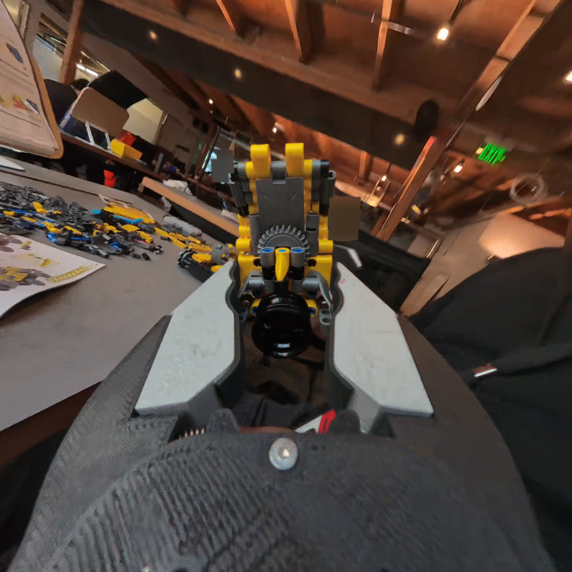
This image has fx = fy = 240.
shallower of the black wheel at pixel (x=281, y=328) and the grey table at pixel (x=77, y=334): black wheel
shallower of the spot at pixel (x=360, y=343) and the spot at pixel (x=408, y=202): spot at pixel (x=360, y=343)
shallower of the spot at pixel (x=549, y=325) and the spot at pixel (x=121, y=24): spot at pixel (x=549, y=325)
shallower of the spot at pixel (x=498, y=370) and the spot at pixel (x=233, y=321): spot at pixel (x=233, y=321)
